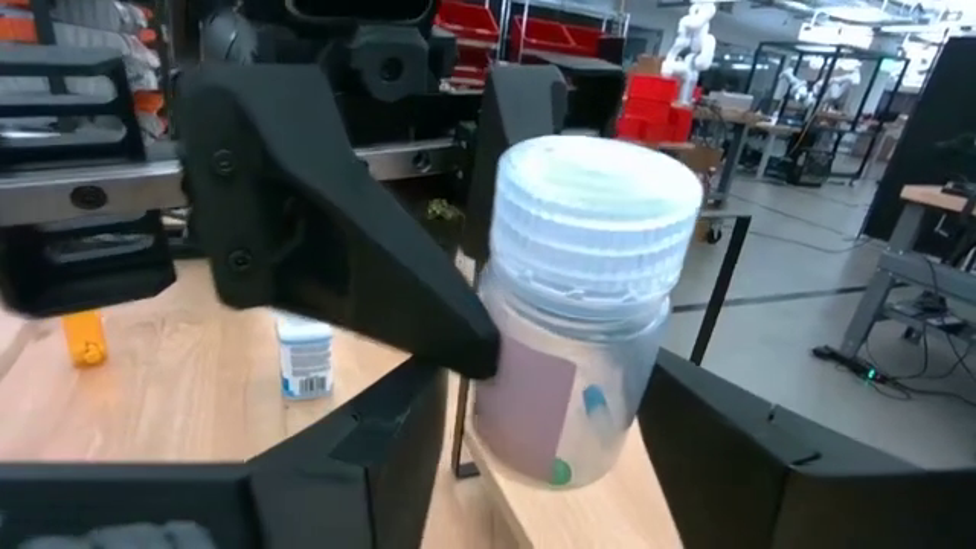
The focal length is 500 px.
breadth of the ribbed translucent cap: 3 cm
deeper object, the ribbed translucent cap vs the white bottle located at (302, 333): the white bottle
